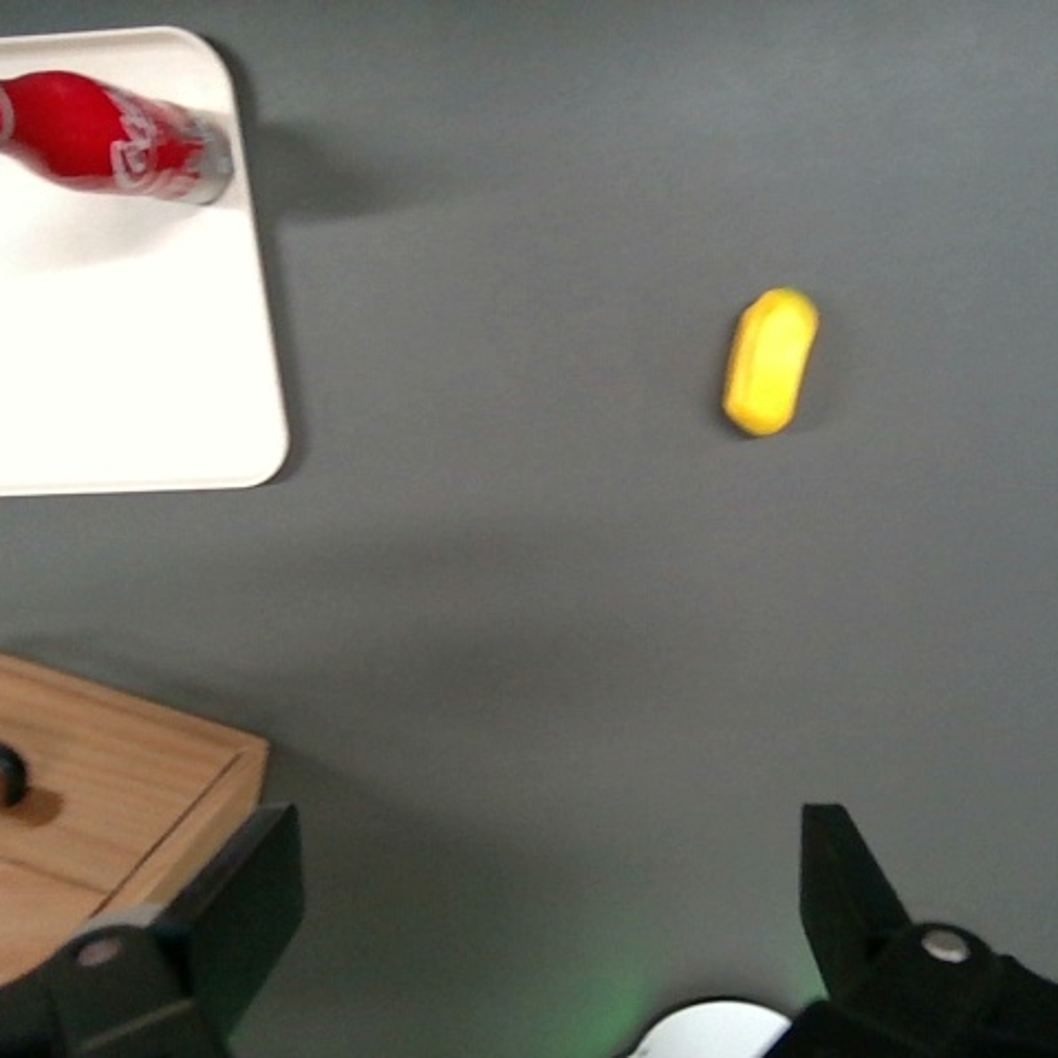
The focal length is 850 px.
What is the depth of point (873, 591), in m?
0.559
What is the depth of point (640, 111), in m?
0.478
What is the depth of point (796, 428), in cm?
52.8
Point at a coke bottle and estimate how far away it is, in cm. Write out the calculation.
Position in the image: (73, 131)
Edges: (51, 182), (86, 75)
Span in pixels = sqrt((86 - 51)**2 + (182 - 75)**2) = 113 px
True span ~ 5.2 cm
Depth = focal length * true span / span in pixels = 850 * 5.2 / 113 = 39.1 cm
